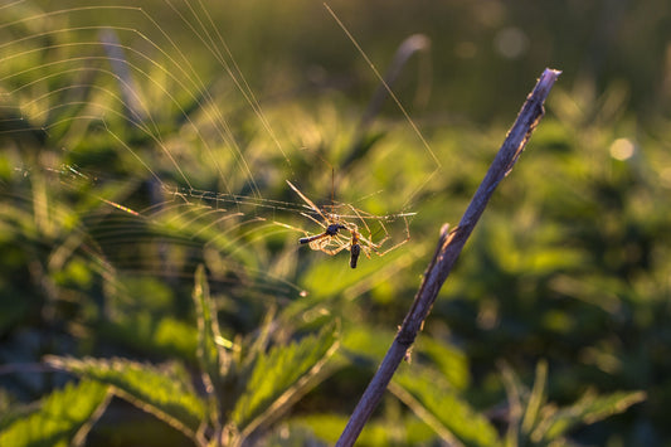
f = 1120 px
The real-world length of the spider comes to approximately 4 cm.
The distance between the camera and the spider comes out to 31 cm.
